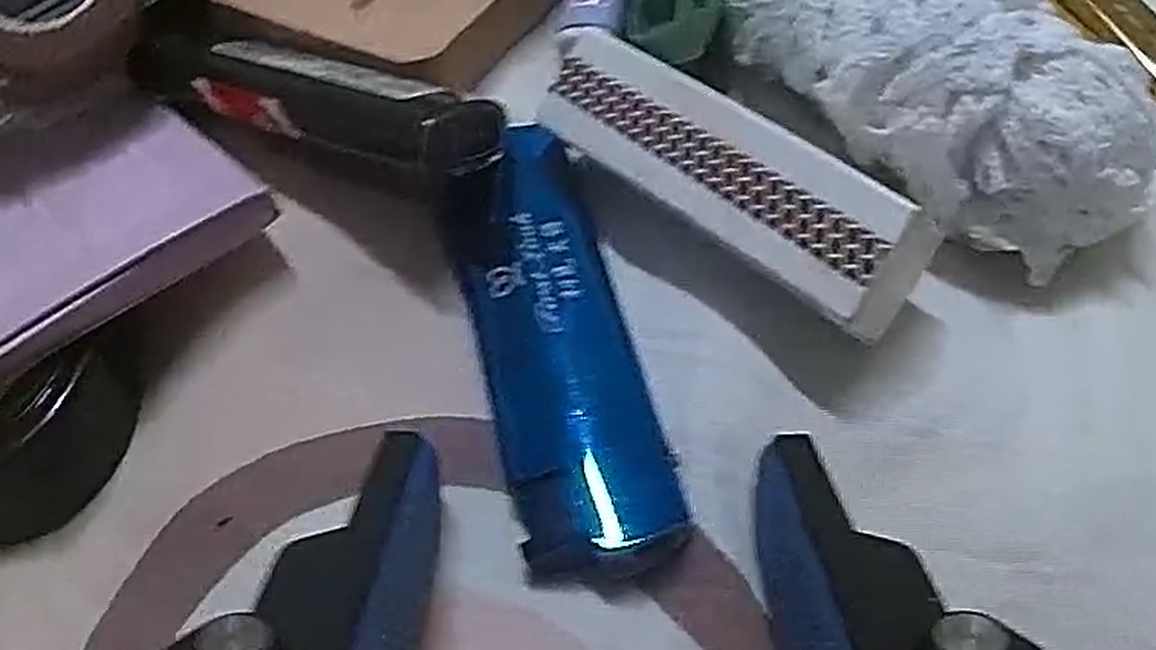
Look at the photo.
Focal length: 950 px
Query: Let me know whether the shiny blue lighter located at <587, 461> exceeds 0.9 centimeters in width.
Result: yes
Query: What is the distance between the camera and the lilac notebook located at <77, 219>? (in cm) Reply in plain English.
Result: Looking through the camera, the lilac notebook located at <77, 219> is about 13.7 centimeters away.
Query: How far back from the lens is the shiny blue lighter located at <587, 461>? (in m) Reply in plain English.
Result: In camera coordinates, the shiny blue lighter located at <587, 461> has a depth of 0.119 meters.
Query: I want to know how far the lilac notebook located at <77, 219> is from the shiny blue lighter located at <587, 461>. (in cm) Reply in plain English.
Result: The distance of the lilac notebook located at <77, 219> from the shiny blue lighter located at <587, 461> is about 9.1 centimeters.
